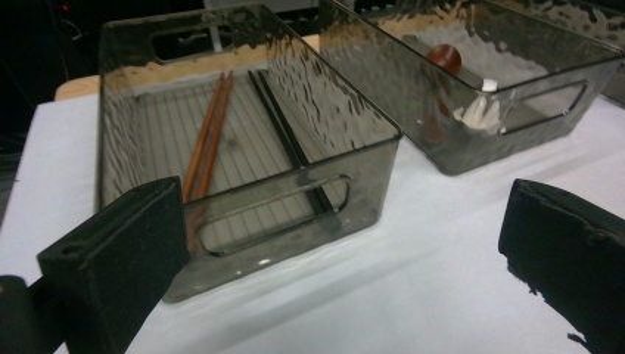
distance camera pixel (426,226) 0.224 meters
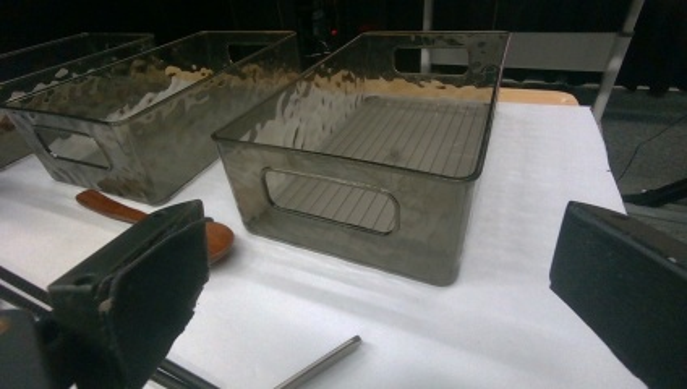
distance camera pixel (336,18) 1.954 meters
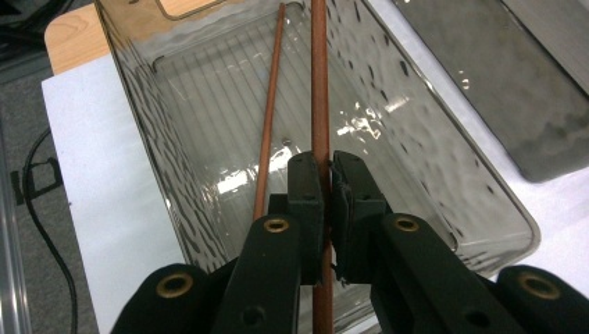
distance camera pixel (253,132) 0.242 meters
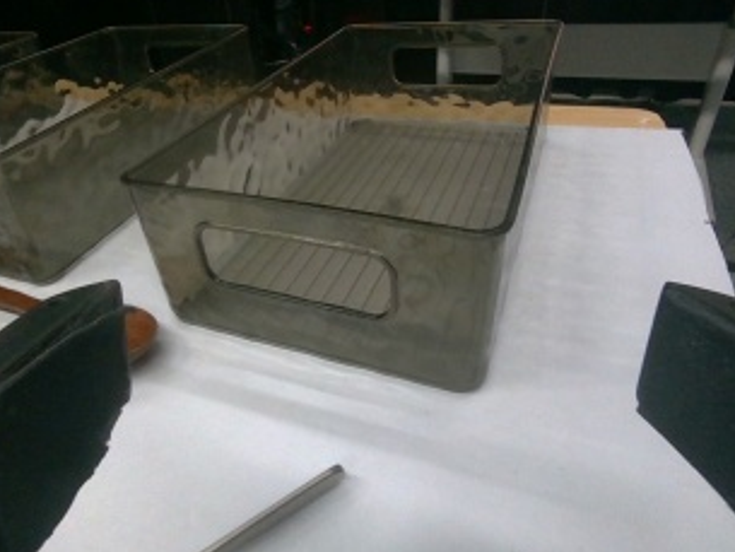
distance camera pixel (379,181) 0.346 meters
